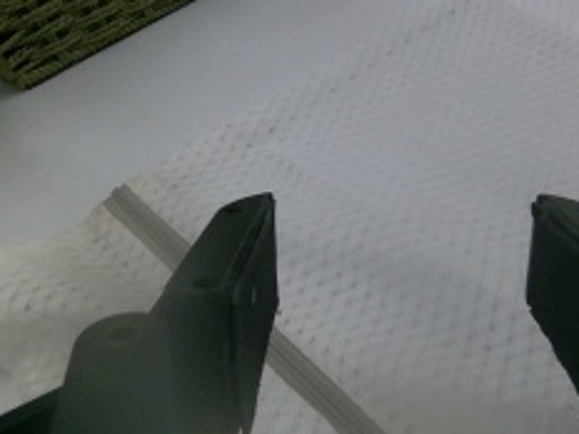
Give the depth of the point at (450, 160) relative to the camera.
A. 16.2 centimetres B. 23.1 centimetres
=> B
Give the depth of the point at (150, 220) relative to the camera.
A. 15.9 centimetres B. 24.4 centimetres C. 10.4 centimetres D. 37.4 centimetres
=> B
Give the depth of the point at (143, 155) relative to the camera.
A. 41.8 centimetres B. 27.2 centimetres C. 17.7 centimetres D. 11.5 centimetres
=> B
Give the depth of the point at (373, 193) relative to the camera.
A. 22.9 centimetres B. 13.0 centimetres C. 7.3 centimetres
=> A
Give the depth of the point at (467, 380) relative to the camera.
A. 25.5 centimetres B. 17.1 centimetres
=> B
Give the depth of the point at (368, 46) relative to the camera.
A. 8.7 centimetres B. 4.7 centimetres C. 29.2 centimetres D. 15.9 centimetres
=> C
